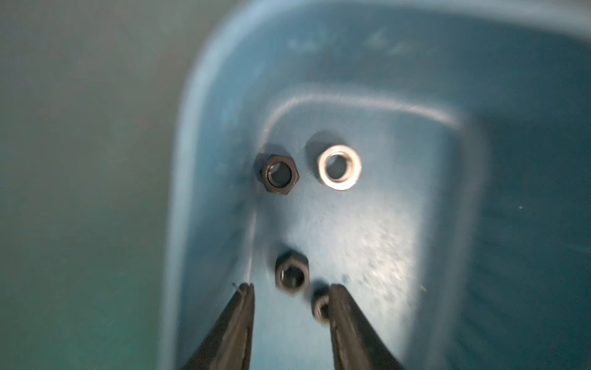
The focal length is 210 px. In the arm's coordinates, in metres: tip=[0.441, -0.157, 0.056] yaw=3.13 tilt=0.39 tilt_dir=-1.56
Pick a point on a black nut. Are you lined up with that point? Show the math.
Black nut: pixel (292, 277)
Where the gripper would land: (293, 264)
Offset right in the image ≈ -0.001 m
Offset up in the image ≈ -0.009 m
Image right, in the arm's axes = (cos(yaw), sin(yaw)) = (cos(3.13), sin(3.13)) = (-1.000, 0.012)
Image up, in the arm's axes = (-sin(yaw), cos(yaw)) = (-0.012, -1.000)
Move = offset right × image right + offset up × image up = -0.001 × (-1.000, 0.012) + (-0.009) × (-0.012, -1.000) = (0.001, 0.009) m
Goal = tip + move = (0.441, -0.157) + (0.001, 0.009) = (0.442, -0.148) m
Distance to move = √(0.001² + 0.009²) = 0.009 m
Lined up (within 0.02 m)? 0.009 < 0.02, so yes
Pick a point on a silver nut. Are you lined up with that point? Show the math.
Silver nut: pixel (340, 166)
Where the gripper would land: (293, 264)
Offset right in the image ≈ 0.028 m
Offset up in the image ≈ 0.054 m
Image right, in the arm's axes = (cos(yaw), sin(yaw)) = (cos(3.13), sin(3.13)) = (-1.000, 0.012)
Image up, in the arm's axes = (-sin(yaw), cos(yaw)) = (-0.012, -1.000)
Move = offset right × image right + offset up × image up = 0.028 × (-1.000, 0.012) + 0.054 × (-0.012, -1.000) = (-0.029, -0.054) m
Goal = tip + move = (0.441, -0.157) + (-0.029, -0.054) = (0.412, -0.211) m
Distance to move = √((-0.029)² + (-0.054)²) = 0.061 m
Lined up (within 0.02 m)? 0.061 ≥ 0.02, so no
